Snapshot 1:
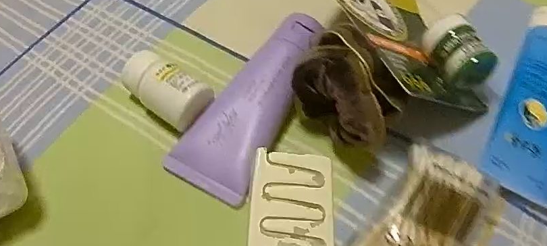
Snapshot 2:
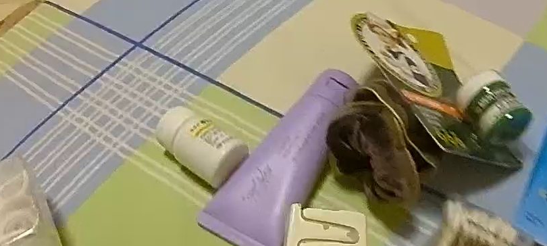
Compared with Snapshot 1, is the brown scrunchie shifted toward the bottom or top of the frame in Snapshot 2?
Bottom
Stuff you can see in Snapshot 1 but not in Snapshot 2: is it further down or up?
Down
